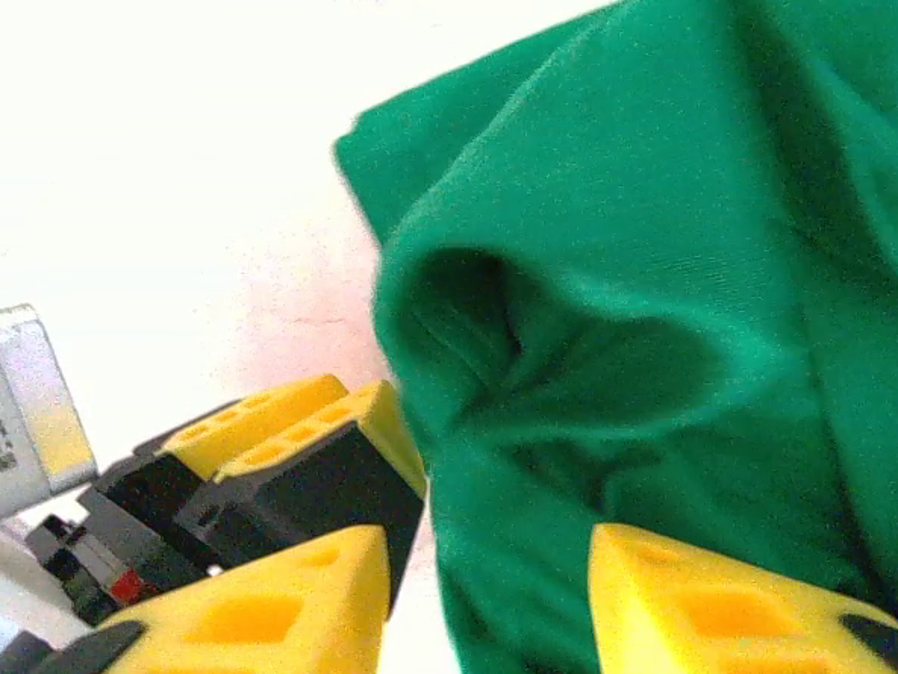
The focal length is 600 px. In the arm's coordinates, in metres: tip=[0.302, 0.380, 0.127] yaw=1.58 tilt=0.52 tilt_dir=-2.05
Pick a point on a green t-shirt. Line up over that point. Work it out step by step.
Green t-shirt: pixel (671, 224)
Spot straight below the gripper: (645, 370)
Gap right in the picture ≈ 0.016 m
Gap up in the picture ≈ 0.049 m
Picture right, in the arm's axes = (cos(yaw), sin(yaw)) = (cos(1.58), sin(1.58)) = (-0.009, 1.000)
Picture up, in the arm's axes = (-sin(yaw), cos(yaw)) = (-1.000, -0.009)
Move = gap right · picture right + gap up · picture up = 0.016 · (-0.009, 1.000) + 0.049 · (-1.000, -0.009) = (-0.049, 0.016) m
Target = tip + move = (0.302, 0.380) + (-0.049, 0.016) = (0.253, 0.396) m
Distance to move = √((-0.049)² + 0.016²) = 0.052 m
Already lined up (within 0.02 m)? 0.052 ≥ 0.02, so no
